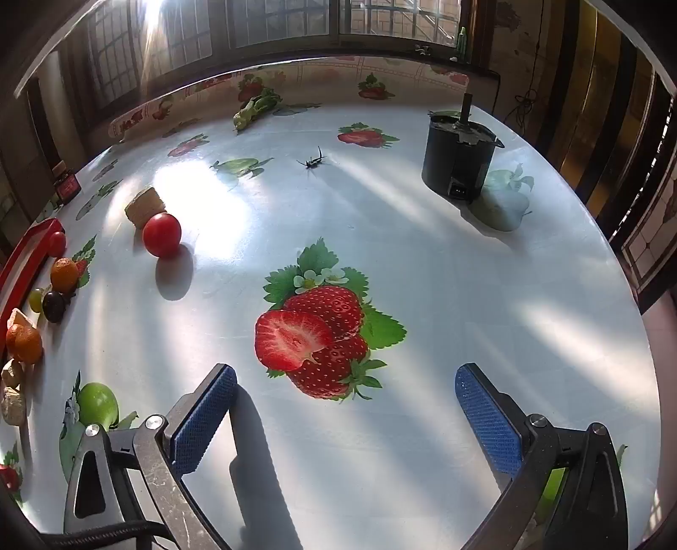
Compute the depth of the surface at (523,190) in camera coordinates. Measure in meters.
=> 0.18 meters.
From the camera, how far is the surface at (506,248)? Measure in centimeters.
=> 16 centimeters.
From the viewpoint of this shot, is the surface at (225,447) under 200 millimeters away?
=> Yes.
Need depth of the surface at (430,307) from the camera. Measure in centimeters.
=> 14 centimeters.
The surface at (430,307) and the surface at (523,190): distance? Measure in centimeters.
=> 16 centimeters.
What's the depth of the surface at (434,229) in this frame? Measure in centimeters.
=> 17 centimeters.
